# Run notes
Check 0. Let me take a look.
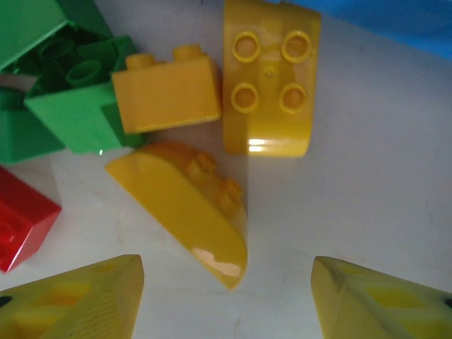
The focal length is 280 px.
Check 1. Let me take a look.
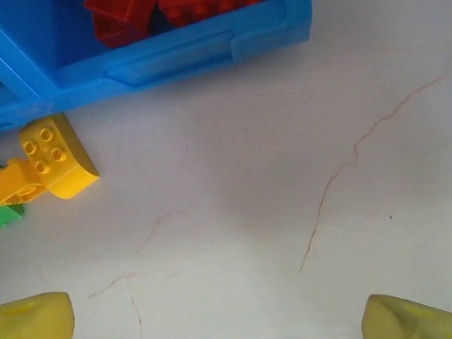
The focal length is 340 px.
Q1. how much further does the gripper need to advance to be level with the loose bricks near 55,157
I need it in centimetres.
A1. That'd be 14.8 cm.

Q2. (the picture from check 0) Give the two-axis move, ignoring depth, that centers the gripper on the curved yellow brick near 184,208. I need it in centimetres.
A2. Adjust 1.5 cm left and 1.8 cm up.

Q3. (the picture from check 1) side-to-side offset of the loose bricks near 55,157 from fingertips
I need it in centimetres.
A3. Around 11.1 cm left.

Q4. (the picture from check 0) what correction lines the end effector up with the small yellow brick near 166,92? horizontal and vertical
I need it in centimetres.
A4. Shift 2.0 cm left and 5.5 cm up.

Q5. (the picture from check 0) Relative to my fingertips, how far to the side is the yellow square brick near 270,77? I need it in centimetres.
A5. 1.4 cm right, roughly.

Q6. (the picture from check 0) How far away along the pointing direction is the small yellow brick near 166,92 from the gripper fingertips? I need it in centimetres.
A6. 1.8 cm forward.

